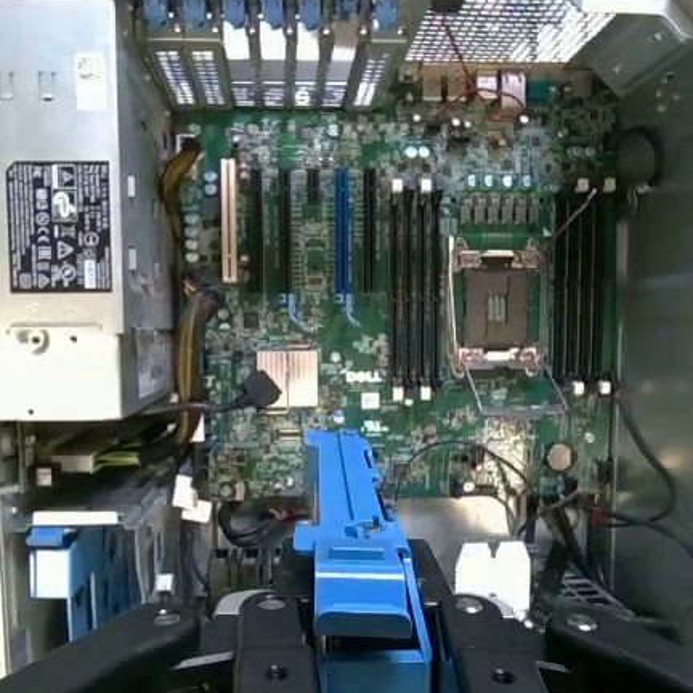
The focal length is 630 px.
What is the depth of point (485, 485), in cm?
48.7
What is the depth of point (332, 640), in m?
0.11
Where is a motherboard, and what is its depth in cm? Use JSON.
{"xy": [409, 259], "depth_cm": 46.9}
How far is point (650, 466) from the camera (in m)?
0.44
